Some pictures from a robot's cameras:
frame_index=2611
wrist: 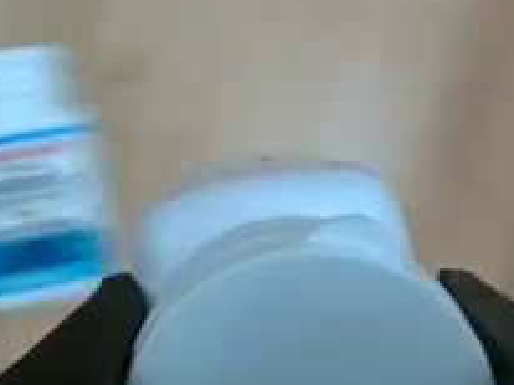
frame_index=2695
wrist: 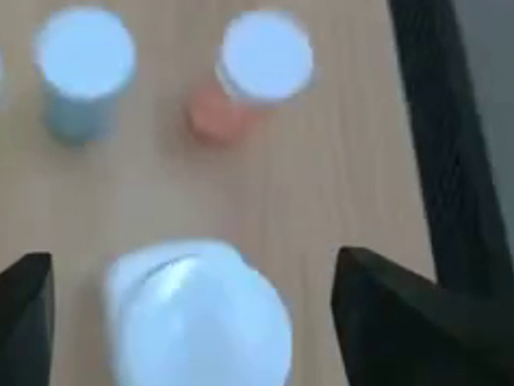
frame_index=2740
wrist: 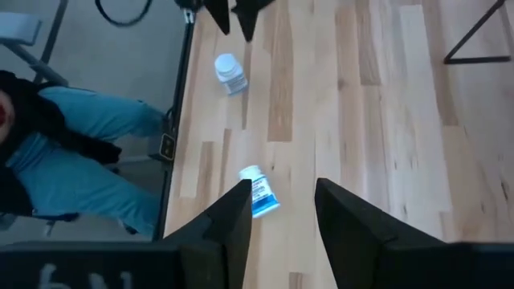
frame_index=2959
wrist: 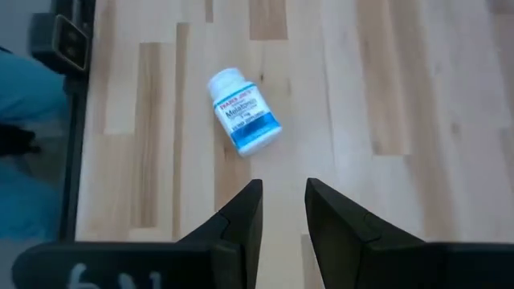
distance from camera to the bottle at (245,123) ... 9.9 inches
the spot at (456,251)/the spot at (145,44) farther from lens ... The spot at (145,44)
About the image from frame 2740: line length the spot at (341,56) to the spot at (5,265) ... 22.5 inches
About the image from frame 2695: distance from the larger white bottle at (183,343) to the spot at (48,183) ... 3.9 inches
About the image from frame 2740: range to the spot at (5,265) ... 1.4 inches
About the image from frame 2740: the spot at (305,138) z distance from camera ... 19.4 inches
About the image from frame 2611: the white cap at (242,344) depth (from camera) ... 3.2 inches
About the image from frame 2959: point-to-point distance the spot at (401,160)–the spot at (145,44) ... 12.8 inches
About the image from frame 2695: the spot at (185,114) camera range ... 9.9 inches
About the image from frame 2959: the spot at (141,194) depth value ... 10.8 inches
